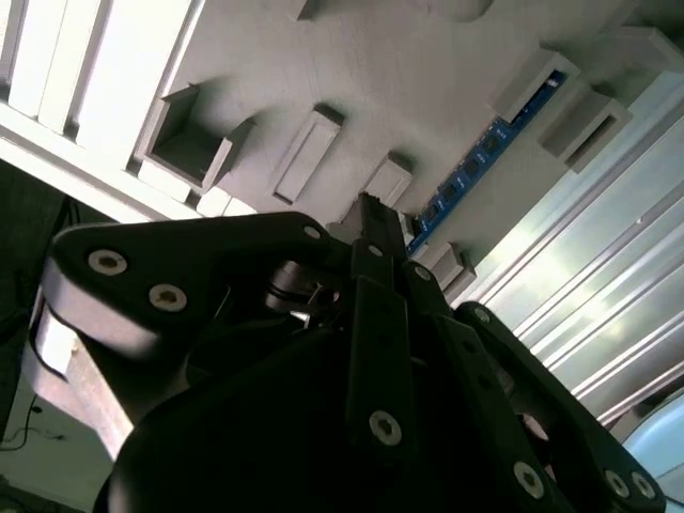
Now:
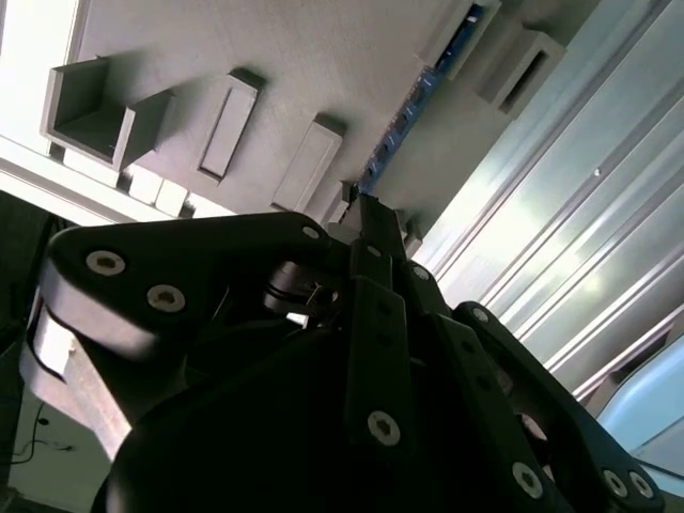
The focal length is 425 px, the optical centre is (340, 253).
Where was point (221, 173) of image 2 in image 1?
[293, 199]
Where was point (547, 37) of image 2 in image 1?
[617, 103]
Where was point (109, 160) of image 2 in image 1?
[198, 184]
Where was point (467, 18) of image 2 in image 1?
[547, 82]
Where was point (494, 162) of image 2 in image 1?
[545, 207]
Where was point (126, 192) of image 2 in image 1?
[193, 208]
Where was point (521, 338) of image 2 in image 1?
hidden
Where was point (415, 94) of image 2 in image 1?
[486, 142]
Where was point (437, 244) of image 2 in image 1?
[482, 278]
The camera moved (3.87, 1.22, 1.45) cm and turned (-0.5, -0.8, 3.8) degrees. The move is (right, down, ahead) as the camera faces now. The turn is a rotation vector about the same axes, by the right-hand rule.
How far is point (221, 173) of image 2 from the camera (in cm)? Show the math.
In image 1: (293, 199)
Lens distortion: small
Corrected for the turn = (293, 199) rotated by (0.5, 0.8, -3.8) degrees = (295, 198)
Parallax in x = 295 − 221 = 74 px
Pixels from centre = 295 − 340 = -45 px
Depth = (focal length × move right − pixels from centre × move ahead) / parallax = (425 × 3.87 − (-45) × 1.45) / 74 = (1644.75 − (-65.25)) / 74 = 1710 / 74 = 23.1 cm
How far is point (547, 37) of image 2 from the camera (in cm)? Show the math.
In image 1: (617, 103)
Lens distortion: small
Corrected for the turn = (617, 103) rotated by (0.5, 0.8, -3.8) degrees = (616, 79)
Parallax in x = 616 − 547 = 69 px
Pixels from centre = 616 − 340 = 276 px
Depth = (focal length × move right − pixels from centre × move ahead) / parallax = (425 × 3.87 − 276 × 1.45) / 69 = (1644.75 − 400.2) / 69 = 1244.55 / 69 = 18.0 cm
